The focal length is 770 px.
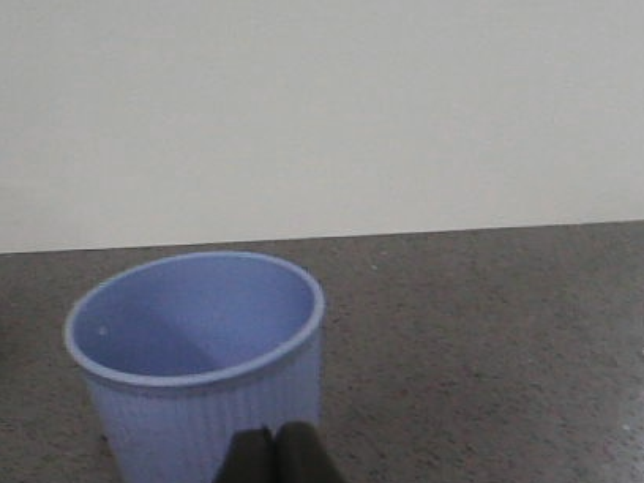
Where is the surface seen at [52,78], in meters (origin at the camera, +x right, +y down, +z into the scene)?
(-0.178, -0.108, 0.509)

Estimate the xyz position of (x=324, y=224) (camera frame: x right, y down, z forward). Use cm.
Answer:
(0.2, -1.2, 54.9)

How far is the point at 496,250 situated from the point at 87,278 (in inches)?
10.56

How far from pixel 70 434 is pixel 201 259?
14.0 centimetres

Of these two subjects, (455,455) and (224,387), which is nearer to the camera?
(224,387)

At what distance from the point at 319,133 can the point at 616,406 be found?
0.262 metres

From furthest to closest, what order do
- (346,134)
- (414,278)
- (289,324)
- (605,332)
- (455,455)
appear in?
(346,134) → (414,278) → (605,332) → (455,455) → (289,324)

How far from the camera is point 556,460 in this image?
32.7 centimetres

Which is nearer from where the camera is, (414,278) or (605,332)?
(605,332)

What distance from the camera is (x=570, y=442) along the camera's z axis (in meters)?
0.337

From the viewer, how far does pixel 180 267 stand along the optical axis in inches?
11.04

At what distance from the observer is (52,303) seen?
1.566 ft

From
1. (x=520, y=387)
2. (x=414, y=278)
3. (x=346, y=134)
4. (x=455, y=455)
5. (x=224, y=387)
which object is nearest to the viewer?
(x=224, y=387)

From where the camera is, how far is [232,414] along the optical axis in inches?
8.60

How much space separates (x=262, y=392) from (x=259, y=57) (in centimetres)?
33.0

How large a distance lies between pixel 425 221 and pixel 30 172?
0.909 ft

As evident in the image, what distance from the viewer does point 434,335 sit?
42.3 cm

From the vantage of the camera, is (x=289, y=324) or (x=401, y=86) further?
(x=401, y=86)

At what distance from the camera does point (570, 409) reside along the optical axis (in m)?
0.357

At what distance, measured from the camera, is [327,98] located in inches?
20.33

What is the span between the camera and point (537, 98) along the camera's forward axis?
1.636ft

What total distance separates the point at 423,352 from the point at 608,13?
23.4 centimetres

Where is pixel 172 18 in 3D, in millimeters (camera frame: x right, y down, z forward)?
(-95, -142, 496)
